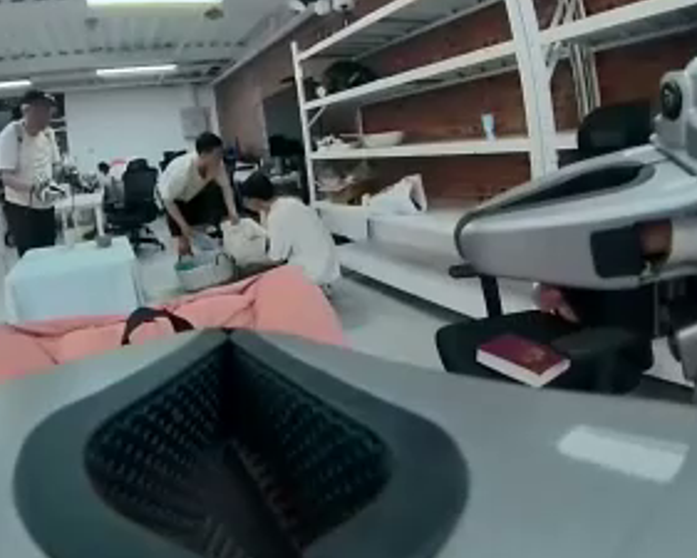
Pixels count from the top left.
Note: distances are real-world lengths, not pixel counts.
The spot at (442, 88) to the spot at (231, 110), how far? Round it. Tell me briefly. Approximately 3.7 m.
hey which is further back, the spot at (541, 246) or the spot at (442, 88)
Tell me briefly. The spot at (442, 88), I'd say.
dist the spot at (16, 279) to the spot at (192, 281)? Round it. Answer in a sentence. I'd say 1.1 m.
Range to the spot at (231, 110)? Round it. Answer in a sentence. The spot at (231, 110) sits about 5.0 m away.
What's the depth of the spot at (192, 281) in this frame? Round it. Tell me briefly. Maybe 2.3 m.
